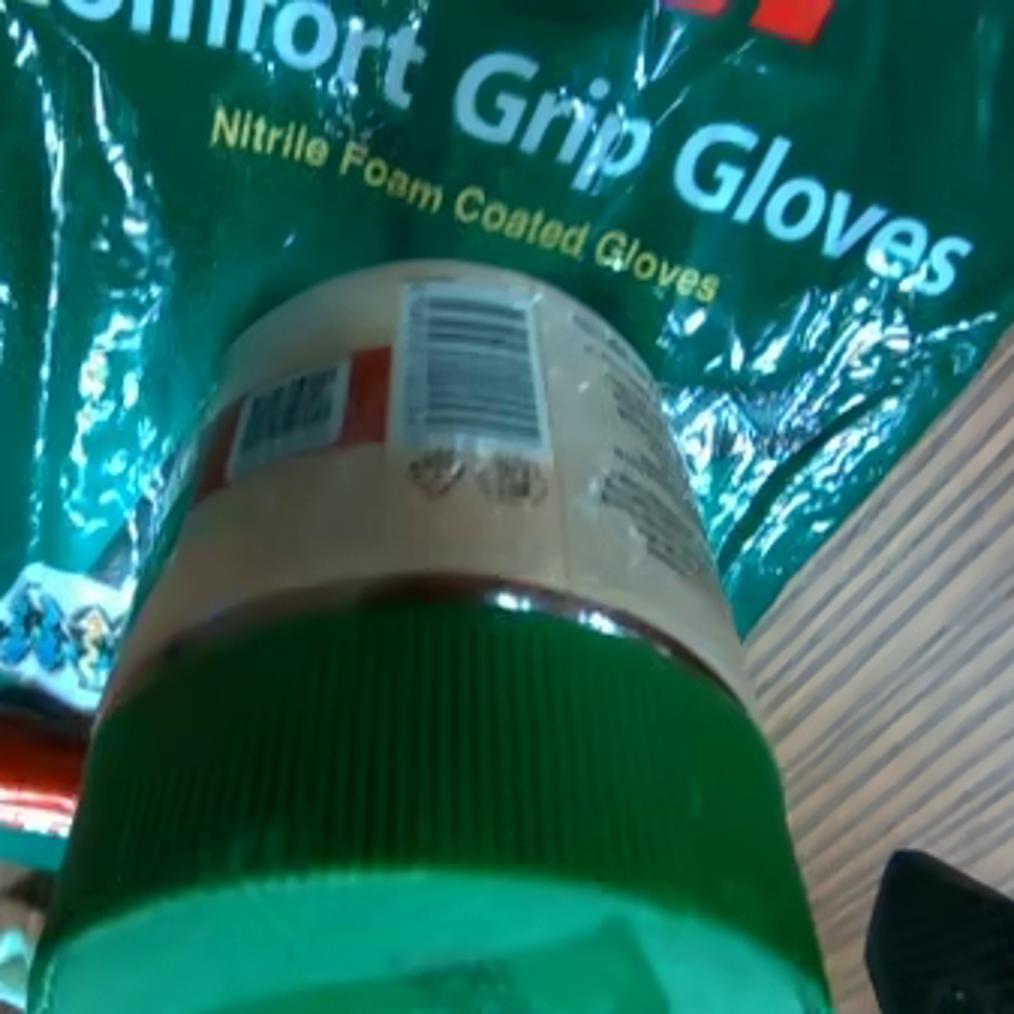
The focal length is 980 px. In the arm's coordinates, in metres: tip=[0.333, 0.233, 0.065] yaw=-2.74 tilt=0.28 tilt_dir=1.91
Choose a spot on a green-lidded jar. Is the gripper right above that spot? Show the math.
Green-lidded jar: pixel (431, 868)
Spot straight below the gripper: (412, 427)
Offset right in the image ≈ 0.002 m
Offset up in the image ≈ 0.031 m, ignoring height (the point only appears below the landing spot because of the viewpoint)
Image right, in the arm's axes = (cos(yaw), sin(yaw)) = (cos(-2.74), sin(-2.74)) = (-0.920, -0.391)
Image up, in the arm's axes = (-sin(yaw), cos(yaw)) = (0.391, -0.920)
Move = offset right × image right + offset up × image up = 0.002 × (-0.920, -0.391) + 0.031 × (0.391, -0.920) = (0.010, -0.029) m
Goal = tip + move = (0.333, 0.233) + (0.010, -0.029) = (0.343, 0.204) m
Distance to move = √(0.010² + (-0.029)²) = 0.031 m
Lined up (within 0.02 m)? 0.031 ≥ 0.02, so no
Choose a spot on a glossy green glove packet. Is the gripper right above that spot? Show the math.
Glossy green glove packet: pixel (807, 176)
Spot straight below the gripper: (412, 427)
Offset right in the image ≈ 0.045 m
Offset up in the image ≈ 0.047 m
Image right, in the arm's axes = (cos(yaw), sin(yaw)) = (cos(-2.74), sin(-2.74)) = (-0.920, -0.391)
Image up, in the arm's axes = (-sin(yaw), cos(yaw)) = (0.391, -0.920)
Move = offset right × image right + offset up × image up = 0.045 × (-0.920, -0.391) + 0.047 × (0.391, -0.920) = (-0.023, -0.061) m
Goal = tip + move = (0.333, 0.233) + (-0.023, -0.061) = (0.310, 0.172) m
Distance to move = √((-0.023)² + (-0.061)²) = 0.065 m
Lined up (within 0.02 m)? 0.065 ≥ 0.02, so no
